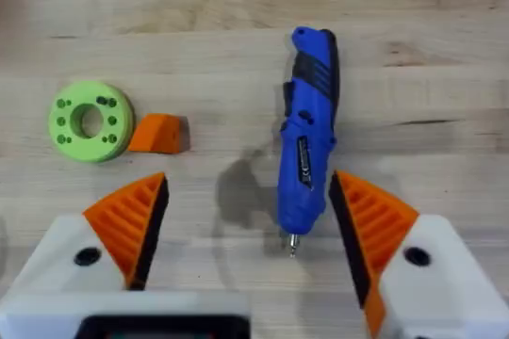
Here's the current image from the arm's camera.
Q: Width of the screwdriver please.
(A) 2.4cm
(B) 5.2cm
A: B
Q: How far from the camera would you say the screwdriver is?
(A) 33.0cm
(B) 64.7cm
A: A
Q: Whats the length of the screwdriver
(A) 12.1cm
(B) 32.6cm
(C) 19.8cm
(D) 53.5cm
A: C
